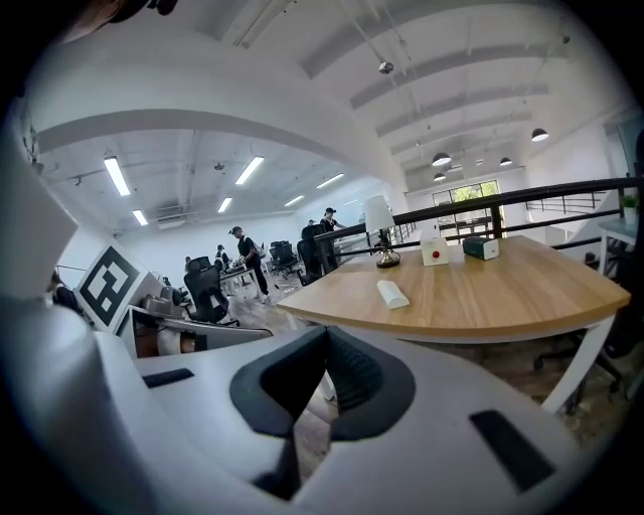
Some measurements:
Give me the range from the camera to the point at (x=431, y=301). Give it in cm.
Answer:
approximately 37.9 centimeters
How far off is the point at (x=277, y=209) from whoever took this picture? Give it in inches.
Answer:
approximately 239.9 inches
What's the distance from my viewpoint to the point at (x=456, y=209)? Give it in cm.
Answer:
approximately 82.0 centimeters
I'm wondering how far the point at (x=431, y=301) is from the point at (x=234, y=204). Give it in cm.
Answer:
approximately 660.8 centimeters
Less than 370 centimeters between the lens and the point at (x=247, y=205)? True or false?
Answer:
false
